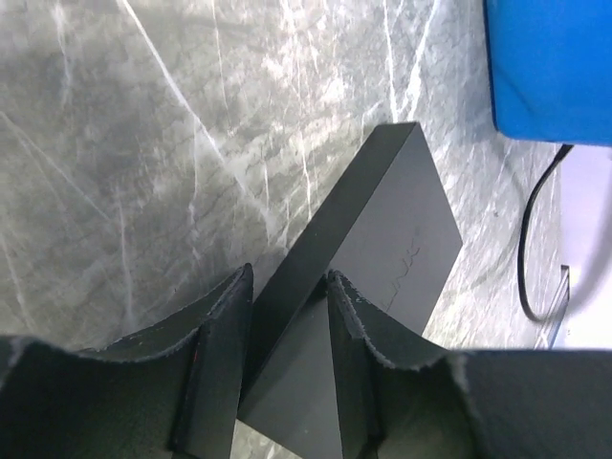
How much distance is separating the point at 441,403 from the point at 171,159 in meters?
0.115

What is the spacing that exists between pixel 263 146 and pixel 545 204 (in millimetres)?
483

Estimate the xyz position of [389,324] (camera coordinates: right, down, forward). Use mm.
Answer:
(21, 23, 91)

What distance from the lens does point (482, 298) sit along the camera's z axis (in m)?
0.358

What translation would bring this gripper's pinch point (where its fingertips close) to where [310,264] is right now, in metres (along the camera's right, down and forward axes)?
(0.008, -0.004, 0.010)

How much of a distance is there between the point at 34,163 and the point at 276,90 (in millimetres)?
92

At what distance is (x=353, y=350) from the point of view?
7.9 centimetres

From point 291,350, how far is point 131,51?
117 mm

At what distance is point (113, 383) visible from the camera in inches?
1.84

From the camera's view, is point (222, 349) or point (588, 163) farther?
point (588, 163)

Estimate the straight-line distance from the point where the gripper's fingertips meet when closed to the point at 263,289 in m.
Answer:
0.019

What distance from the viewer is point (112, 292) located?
0.118 m

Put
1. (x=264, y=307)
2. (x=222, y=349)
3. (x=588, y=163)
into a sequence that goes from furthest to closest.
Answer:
(x=588, y=163)
(x=264, y=307)
(x=222, y=349)

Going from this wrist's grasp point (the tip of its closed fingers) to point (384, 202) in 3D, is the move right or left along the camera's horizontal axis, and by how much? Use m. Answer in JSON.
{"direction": "right", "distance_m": 0.044}

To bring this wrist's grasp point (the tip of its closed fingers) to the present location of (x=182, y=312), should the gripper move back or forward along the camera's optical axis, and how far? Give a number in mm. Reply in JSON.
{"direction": "back", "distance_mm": 52}

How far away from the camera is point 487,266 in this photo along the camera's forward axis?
0.358 metres

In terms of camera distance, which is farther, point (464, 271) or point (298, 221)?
point (464, 271)

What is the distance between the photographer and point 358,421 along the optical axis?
2.77 inches

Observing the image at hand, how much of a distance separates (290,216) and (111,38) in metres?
0.092

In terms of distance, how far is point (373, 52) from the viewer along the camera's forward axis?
0.651ft

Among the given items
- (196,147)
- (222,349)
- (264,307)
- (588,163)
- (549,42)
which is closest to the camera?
(222,349)

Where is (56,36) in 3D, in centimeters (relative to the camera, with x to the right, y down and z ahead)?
(-6.7, -5.3, 10.0)

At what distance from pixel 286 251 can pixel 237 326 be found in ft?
0.188

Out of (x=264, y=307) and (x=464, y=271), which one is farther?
(x=464, y=271)

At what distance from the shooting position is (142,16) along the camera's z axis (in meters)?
0.115

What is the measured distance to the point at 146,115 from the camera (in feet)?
0.391

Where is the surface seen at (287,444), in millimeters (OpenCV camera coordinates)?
(-7, 86, 151)
